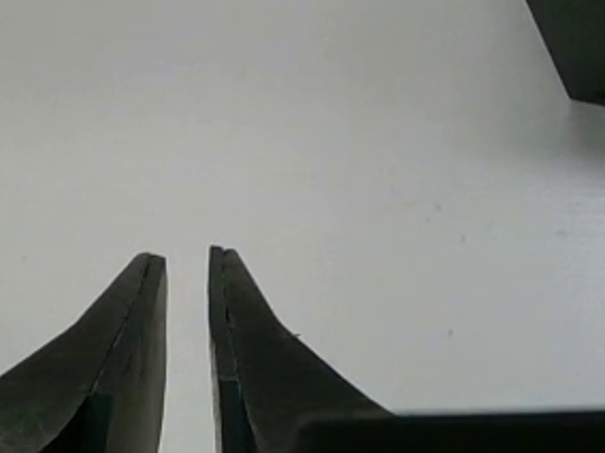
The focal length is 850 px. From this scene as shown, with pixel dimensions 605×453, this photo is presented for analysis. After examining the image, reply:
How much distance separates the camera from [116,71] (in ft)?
1.709

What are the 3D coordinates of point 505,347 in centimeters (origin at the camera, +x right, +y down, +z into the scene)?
(8.8, 5.3, 38.5)

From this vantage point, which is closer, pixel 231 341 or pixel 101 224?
pixel 231 341

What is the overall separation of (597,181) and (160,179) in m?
0.235

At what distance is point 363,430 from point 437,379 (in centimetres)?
36.8

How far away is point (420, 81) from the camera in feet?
1.414

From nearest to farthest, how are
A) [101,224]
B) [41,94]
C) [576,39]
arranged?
1. [576,39]
2. [101,224]
3. [41,94]

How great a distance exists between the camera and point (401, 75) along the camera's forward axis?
0.436 m

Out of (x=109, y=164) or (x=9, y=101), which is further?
(x=9, y=101)

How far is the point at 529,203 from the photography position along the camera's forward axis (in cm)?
39.5

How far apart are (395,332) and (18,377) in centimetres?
32.7

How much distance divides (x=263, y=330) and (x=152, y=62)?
0.430 m

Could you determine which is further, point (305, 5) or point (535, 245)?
point (305, 5)

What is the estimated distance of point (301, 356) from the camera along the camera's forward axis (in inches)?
3.85

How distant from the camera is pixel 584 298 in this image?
375mm

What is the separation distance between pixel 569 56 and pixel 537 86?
0.061 m

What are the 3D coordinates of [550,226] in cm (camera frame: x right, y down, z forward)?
(10.9, -0.1, 38.8)

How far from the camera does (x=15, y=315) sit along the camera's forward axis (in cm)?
50.8

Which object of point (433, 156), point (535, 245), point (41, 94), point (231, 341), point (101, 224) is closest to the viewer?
point (231, 341)

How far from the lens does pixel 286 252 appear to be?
44.1cm

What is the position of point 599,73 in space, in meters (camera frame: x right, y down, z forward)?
(0.120, -0.063, 0.352)

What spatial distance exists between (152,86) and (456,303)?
22.9 cm

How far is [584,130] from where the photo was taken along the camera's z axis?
39.1 cm
